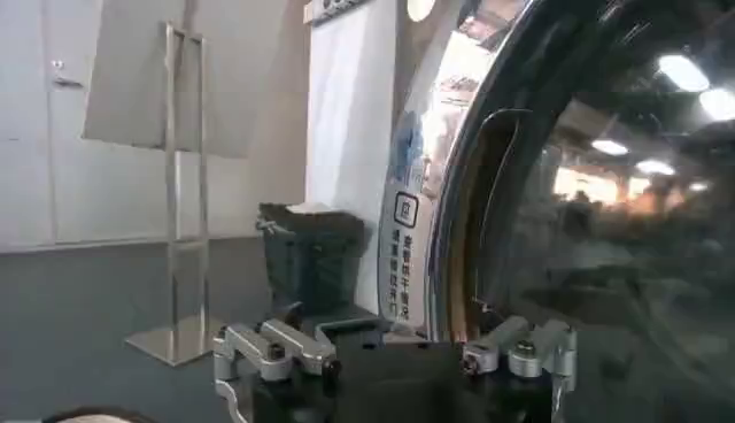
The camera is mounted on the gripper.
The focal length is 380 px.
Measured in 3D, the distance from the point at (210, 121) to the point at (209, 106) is 0.05 m.
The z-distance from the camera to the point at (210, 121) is 1.31 m.
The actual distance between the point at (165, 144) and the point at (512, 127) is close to 1.22 m.
